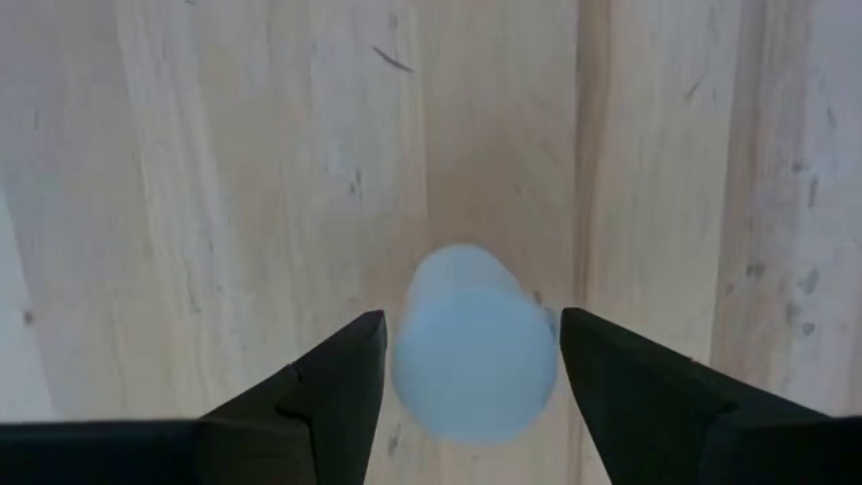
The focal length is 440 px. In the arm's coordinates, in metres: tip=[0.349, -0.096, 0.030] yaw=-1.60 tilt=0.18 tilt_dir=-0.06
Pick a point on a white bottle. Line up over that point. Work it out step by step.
White bottle: pixel (470, 363)
Spot straight below the gripper: (474, 323)
Gap right in the image ≈ -0.003 m
Gap up in the image ≈ 0.002 m
Image right, in the arm's axes = (cos(yaw), sin(yaw)) = (cos(-1.60), sin(-1.60)) = (-0.029, -1.000)
Image up, in the arm's axes = (-sin(yaw), cos(yaw)) = (1.000, -0.029)
Move = gap right × image right + gap up × image up = -0.003 × (-0.029, -1.000) + 0.002 × (1.000, -0.029) = (0.002, 0.003) m
New position = tip + move = (0.349, -0.096) + (0.002, 0.003) = (0.351, -0.093) m
Length of the move = √(0.002² + 0.003²) = 0.004 m
Already lined up (within 0.02 m)? 0.004 < 0.02, so yes
